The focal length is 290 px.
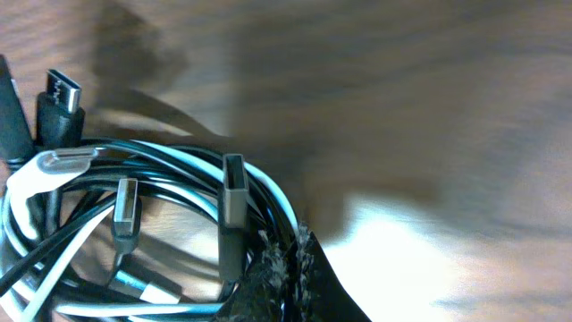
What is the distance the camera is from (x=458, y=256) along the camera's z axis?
0.09m

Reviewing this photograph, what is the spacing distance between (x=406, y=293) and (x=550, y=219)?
0.160 feet

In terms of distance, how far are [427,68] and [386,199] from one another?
39mm

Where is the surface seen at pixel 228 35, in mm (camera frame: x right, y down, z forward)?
(-16, -35, 82)

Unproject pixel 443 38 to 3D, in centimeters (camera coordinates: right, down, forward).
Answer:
(4.2, -3.2, 7.5)

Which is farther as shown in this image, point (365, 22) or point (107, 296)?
point (107, 296)

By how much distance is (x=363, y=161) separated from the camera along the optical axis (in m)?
0.09

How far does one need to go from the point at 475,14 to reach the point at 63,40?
0.386ft

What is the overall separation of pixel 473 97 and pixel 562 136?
0.086 feet

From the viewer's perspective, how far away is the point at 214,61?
0.277ft

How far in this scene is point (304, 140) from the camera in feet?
0.29

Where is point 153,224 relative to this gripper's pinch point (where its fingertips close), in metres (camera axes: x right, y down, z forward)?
(-0.046, -0.012, 0.008)

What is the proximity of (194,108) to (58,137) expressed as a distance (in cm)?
3.7

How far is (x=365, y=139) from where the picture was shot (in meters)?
0.09

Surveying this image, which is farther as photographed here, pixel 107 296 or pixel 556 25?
pixel 107 296

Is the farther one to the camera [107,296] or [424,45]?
[107,296]

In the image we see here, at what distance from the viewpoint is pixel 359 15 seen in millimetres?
76

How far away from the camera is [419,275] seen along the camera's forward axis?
0.10 metres

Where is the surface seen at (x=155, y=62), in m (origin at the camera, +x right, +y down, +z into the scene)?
(-0.038, -0.029, 0.087)

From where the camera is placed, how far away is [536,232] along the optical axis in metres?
0.09

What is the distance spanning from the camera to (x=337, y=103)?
8.3 centimetres

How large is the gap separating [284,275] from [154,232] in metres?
0.05

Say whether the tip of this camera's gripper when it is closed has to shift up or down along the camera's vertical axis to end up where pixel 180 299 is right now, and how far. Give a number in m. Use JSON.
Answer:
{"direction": "down", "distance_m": 0.019}

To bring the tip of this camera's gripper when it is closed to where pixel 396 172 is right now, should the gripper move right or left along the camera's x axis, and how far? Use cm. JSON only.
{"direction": "right", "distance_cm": 3.4}

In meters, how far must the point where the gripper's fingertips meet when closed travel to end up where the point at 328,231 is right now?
0.02
